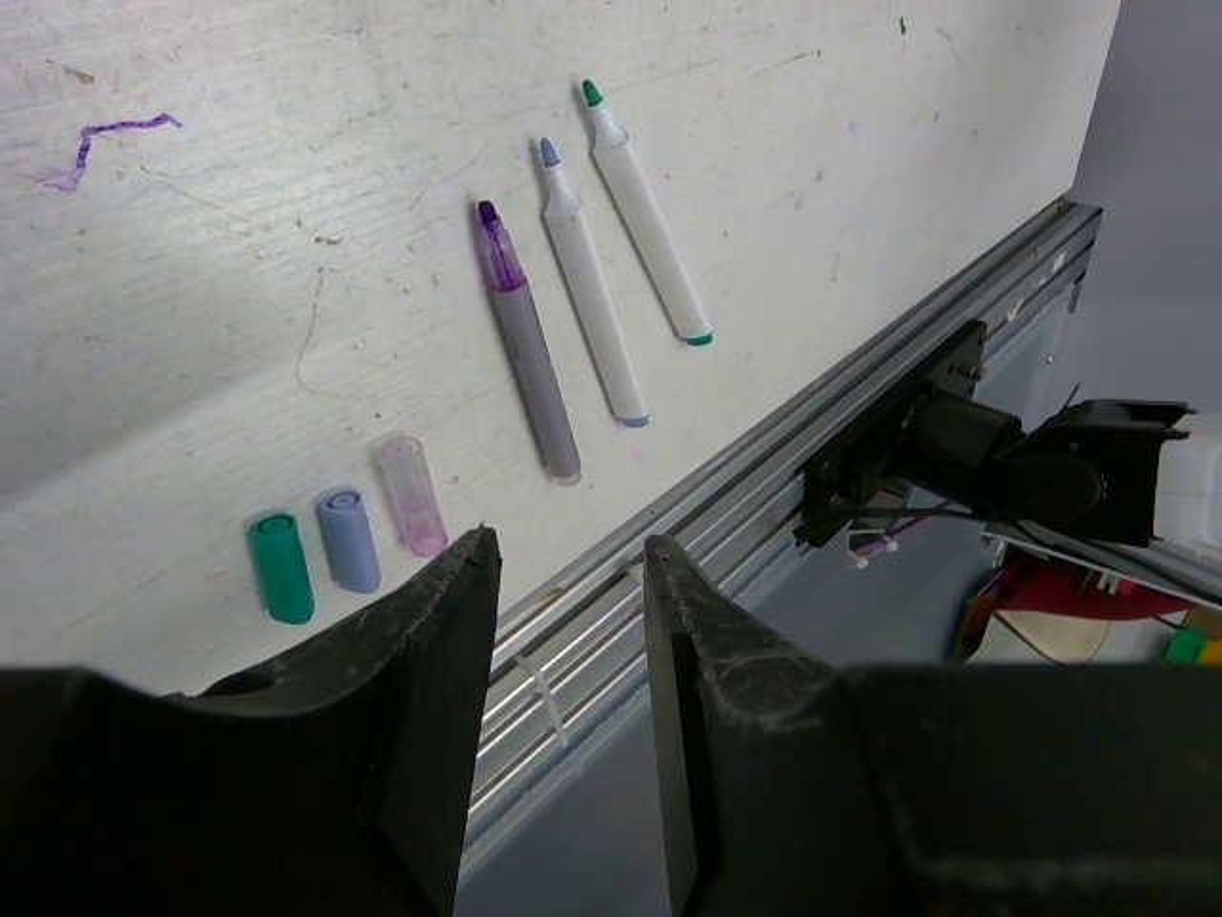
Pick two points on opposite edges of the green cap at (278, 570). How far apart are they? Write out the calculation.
Real span ≈ 1.4 cm
Edges: (256, 576), (306, 564)
Span in pixels = √((306 − 256)² + (576 − 564)²) = 51 px
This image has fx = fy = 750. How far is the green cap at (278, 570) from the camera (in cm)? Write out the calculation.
Depth = focal length × real span ÷ span in pixels = 750 × 1.4 ÷ 51 = 20.6 cm
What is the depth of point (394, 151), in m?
0.187
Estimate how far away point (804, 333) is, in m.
0.362
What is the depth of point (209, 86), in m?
0.154
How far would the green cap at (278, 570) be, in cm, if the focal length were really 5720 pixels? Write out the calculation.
Depth = focal length × real span ÷ span in pixels = 5720 × 1.4 ÷ 51 = 157.0 cm
